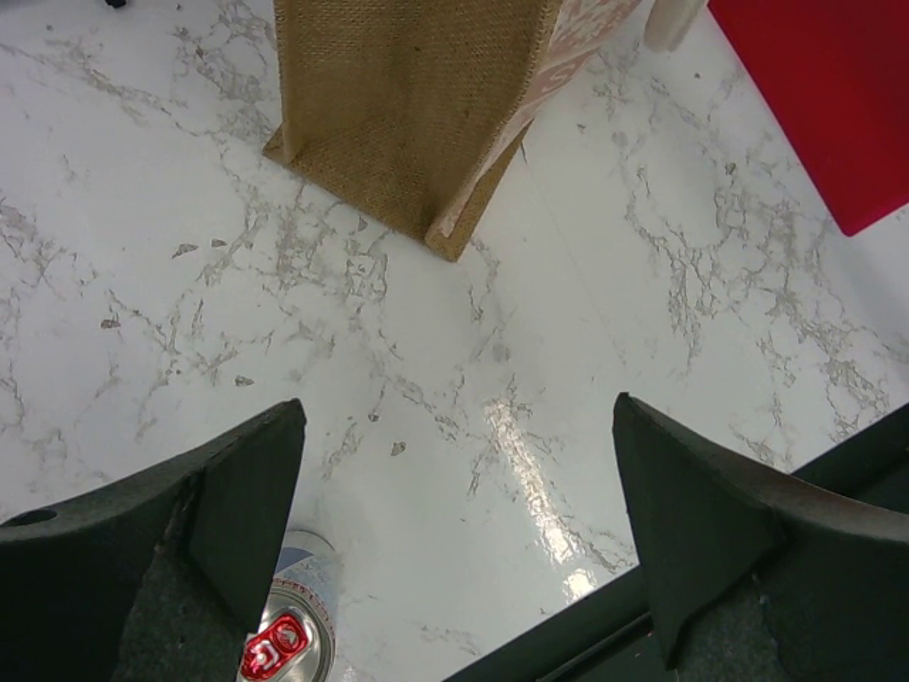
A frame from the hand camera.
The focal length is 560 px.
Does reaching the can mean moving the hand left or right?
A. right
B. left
B
